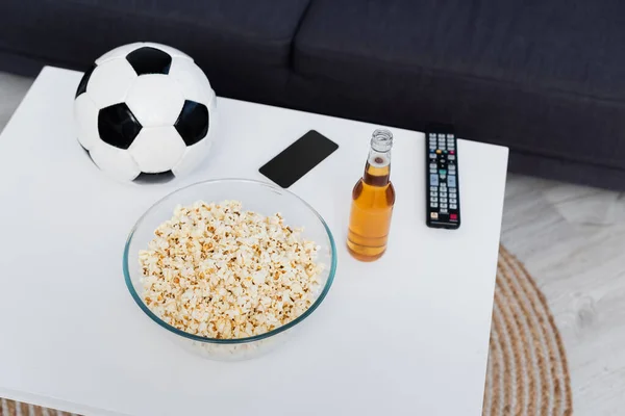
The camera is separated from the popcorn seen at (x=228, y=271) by 1.458 m.
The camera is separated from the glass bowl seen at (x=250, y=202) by 1.588 m.
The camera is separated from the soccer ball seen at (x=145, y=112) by 1.529 m.
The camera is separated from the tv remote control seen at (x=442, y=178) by 1.637 m.
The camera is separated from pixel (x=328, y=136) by 1.703 m.
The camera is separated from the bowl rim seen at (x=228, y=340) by 1.376 m.
